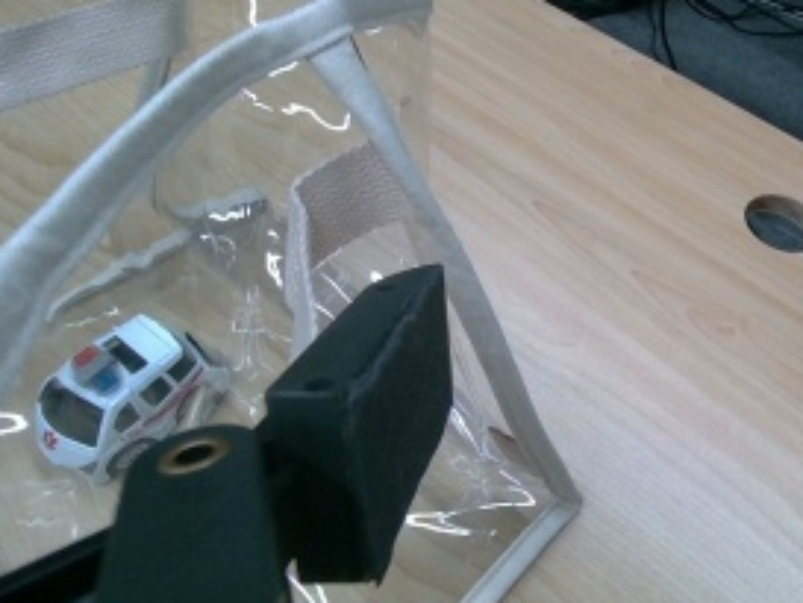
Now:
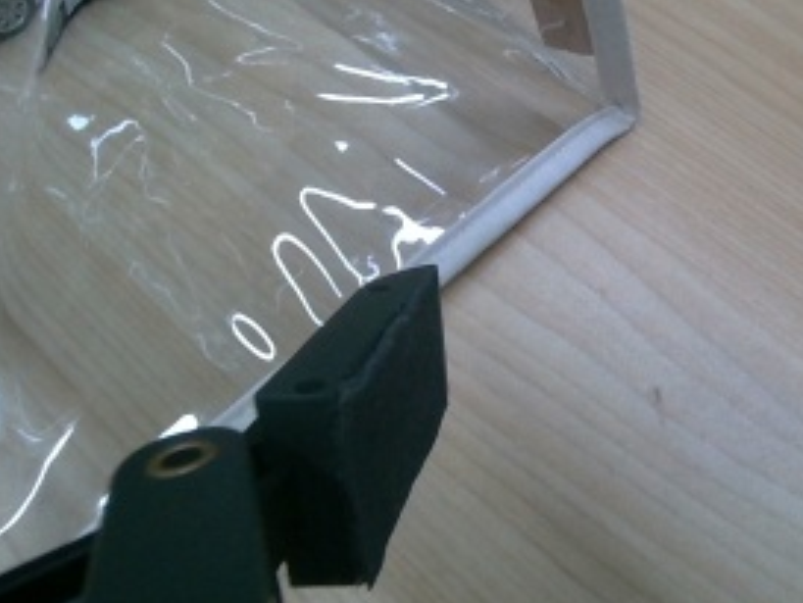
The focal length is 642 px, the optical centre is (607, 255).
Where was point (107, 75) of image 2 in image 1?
hidden
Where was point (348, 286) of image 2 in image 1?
out of view
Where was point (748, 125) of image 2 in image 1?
[671, 499]
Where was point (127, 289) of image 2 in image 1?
out of view
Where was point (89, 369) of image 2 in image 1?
out of view
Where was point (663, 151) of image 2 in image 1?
[602, 533]
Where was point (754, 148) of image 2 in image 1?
[674, 523]
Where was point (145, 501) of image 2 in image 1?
on the gripper
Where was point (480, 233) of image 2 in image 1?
out of view
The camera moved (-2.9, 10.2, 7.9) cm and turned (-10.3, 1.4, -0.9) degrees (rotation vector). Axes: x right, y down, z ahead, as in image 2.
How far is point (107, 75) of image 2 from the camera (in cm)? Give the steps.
Same point in image 1: hidden, so can't triangulate
Depth by eye: about 19.1 cm
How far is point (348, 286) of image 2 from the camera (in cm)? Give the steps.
Same point in image 1: out of view, so can't triangulate
Depth by eye: about 17.0 cm
